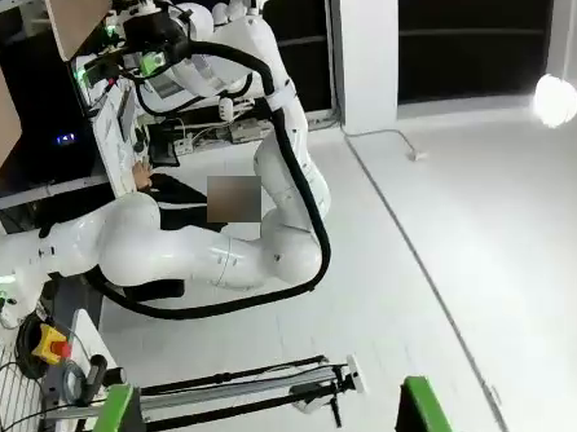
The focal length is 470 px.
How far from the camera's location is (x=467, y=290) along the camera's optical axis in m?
3.272

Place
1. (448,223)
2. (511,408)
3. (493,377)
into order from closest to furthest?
(511,408) → (493,377) → (448,223)

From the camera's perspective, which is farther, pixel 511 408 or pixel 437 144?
pixel 437 144

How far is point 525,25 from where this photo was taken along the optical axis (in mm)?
5045

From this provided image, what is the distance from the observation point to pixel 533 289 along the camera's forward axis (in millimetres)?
3197

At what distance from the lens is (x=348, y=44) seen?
15.721 ft

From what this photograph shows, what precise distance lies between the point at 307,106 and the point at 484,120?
2186 mm

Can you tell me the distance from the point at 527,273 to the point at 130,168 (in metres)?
2.957

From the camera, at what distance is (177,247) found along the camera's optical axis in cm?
85.8

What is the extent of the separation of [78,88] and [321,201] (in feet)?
4.286

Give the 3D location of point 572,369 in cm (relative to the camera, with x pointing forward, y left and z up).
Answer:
(260.2, -191.3, -97.2)

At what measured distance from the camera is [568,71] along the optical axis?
5021 mm

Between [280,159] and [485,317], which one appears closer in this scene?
[280,159]

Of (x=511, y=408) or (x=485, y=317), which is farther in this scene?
(x=485, y=317)

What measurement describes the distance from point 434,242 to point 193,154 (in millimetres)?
2750

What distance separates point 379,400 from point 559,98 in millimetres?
2170

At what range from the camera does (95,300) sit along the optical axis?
3486mm

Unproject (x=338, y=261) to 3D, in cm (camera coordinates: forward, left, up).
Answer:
(366.3, -39.4, -35.9)

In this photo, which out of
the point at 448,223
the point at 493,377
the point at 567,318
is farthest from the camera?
the point at 448,223

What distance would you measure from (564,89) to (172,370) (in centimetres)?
310.8

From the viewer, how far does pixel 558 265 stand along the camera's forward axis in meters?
3.350

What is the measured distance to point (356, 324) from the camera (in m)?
3.148

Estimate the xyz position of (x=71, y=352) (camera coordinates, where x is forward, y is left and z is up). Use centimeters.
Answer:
(110.3, 57.2, -35.1)
